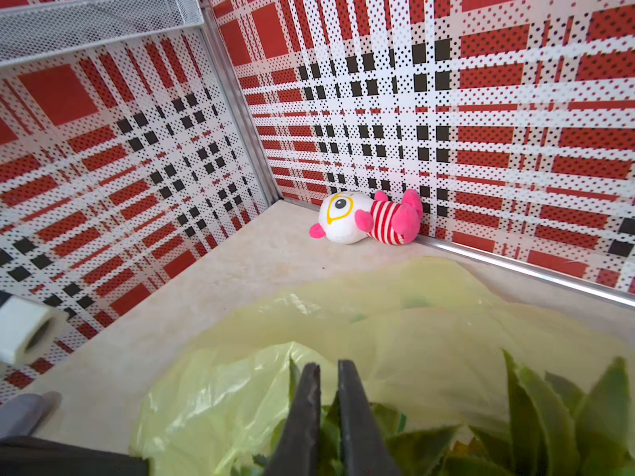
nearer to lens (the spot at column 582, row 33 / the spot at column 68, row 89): The spot at column 582, row 33
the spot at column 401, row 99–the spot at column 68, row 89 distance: 21.4 inches
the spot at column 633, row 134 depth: 10.3 inches
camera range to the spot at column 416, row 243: 18.5 inches
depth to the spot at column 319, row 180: 25.3 inches
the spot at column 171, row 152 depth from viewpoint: 23.0 inches
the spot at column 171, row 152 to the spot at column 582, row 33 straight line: 26.1 inches
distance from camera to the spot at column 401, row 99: 15.7 inches
